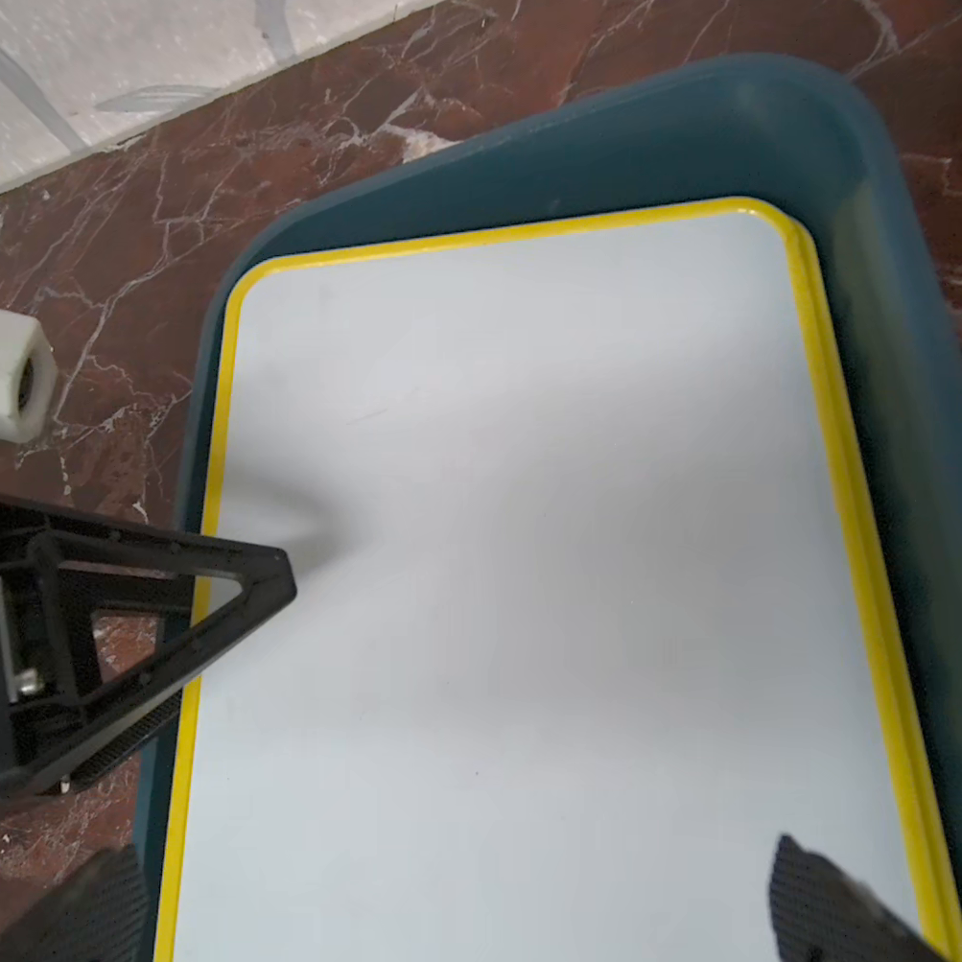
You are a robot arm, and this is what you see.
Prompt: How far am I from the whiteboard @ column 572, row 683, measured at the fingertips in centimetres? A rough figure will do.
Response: 12 centimetres

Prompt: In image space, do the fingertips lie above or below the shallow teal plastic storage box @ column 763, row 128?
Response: below

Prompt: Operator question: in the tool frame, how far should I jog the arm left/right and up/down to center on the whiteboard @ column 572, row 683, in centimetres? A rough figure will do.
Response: right by 4 centimetres, then down by 5 centimetres

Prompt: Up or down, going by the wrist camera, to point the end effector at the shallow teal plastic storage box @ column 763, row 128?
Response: up

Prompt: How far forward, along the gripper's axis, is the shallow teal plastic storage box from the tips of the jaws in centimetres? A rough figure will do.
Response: 19 centimetres

